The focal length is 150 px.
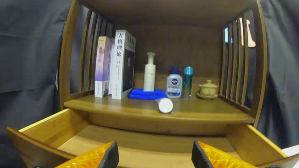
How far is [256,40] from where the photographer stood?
0.32 metres

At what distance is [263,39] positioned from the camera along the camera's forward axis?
0.927 ft

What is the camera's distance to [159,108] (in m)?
0.37

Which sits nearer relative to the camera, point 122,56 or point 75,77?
point 122,56

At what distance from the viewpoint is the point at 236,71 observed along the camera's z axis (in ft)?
1.57

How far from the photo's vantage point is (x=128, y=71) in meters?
0.58

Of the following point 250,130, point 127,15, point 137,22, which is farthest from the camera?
point 137,22

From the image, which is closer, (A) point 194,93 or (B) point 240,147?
(B) point 240,147

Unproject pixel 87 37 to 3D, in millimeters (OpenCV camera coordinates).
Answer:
(-234, -200, 511)

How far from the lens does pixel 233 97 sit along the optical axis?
48.1cm

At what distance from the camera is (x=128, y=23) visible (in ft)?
2.21

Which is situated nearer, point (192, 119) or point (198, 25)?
point (192, 119)

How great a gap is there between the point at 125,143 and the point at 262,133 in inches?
41.37

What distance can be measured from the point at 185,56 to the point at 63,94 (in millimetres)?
528

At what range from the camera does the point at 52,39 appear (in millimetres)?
821

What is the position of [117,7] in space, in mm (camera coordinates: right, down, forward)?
(-122, -322, 481)

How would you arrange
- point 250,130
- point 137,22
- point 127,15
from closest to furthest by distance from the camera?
point 250,130
point 127,15
point 137,22

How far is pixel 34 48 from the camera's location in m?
0.73

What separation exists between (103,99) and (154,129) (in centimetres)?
20.4

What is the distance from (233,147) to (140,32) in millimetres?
664

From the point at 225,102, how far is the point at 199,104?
0.429 ft

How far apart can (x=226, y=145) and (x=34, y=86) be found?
1.02m

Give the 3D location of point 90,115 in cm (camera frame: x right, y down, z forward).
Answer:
(-21.0, 12.6, 49.4)
